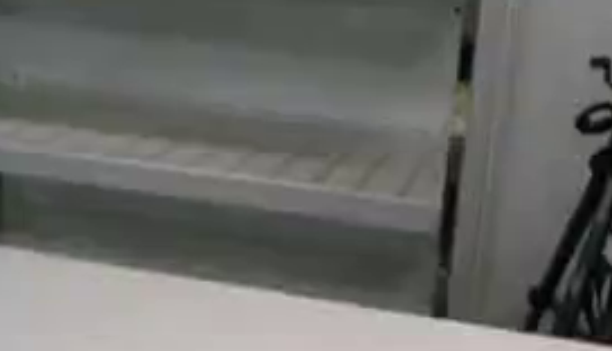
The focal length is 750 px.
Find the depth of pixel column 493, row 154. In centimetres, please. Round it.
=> 129 centimetres
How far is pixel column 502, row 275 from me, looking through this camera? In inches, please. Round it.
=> 54 inches
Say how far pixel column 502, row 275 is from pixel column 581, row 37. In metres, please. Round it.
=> 0.45 metres
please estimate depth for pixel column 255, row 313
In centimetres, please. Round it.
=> 48 centimetres
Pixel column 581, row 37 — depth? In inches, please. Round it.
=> 49 inches
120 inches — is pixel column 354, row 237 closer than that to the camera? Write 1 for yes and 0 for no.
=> 1
